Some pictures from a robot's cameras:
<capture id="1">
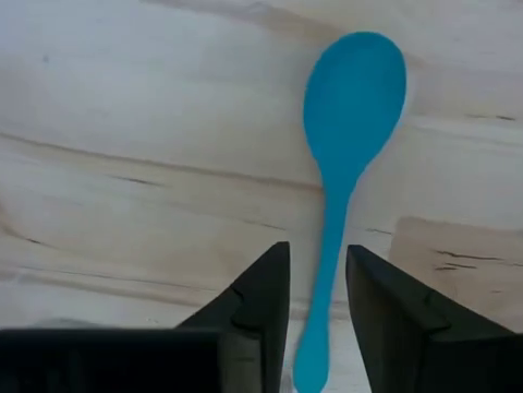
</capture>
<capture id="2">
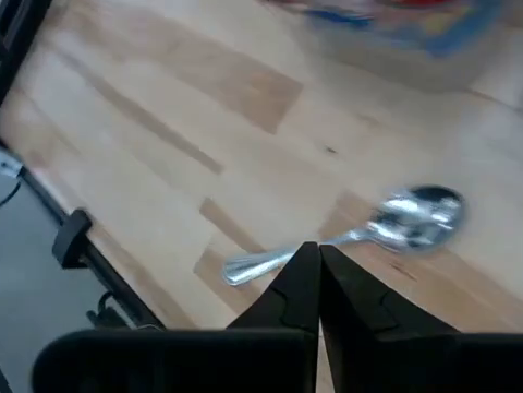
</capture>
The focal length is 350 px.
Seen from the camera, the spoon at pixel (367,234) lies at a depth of 230 millimetres.
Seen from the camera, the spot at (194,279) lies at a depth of 301 millimetres.
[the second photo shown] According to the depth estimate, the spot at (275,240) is 268 millimetres from the camera.
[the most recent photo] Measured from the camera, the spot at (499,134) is 203 millimetres away.
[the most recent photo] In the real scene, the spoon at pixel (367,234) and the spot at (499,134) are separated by 100 millimetres, point to point.
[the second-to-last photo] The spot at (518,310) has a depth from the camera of 165 millimetres.
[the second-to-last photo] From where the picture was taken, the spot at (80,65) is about 145 millimetres away.
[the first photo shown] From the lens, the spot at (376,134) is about 139 millimetres away.
